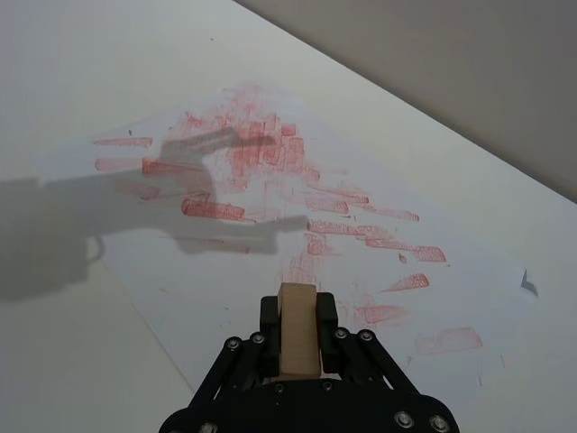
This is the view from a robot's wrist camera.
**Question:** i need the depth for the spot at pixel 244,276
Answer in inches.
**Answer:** 9.4 inches from the camera.

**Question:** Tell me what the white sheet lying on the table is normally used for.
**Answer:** It looks like paper, which is normally used for writing, drawing or printing on.

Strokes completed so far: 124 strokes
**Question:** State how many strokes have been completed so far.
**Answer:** So far, 124 strokes have been completed.

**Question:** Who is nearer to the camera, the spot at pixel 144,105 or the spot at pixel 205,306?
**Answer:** The spot at pixel 205,306 is nearer.

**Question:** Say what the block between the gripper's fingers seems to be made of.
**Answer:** It seems to be made of wood.

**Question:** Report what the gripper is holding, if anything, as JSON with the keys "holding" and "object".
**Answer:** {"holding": true, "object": "light brown rectangular block"}

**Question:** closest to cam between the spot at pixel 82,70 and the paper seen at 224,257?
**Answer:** Looks like the paper seen at 224,257.

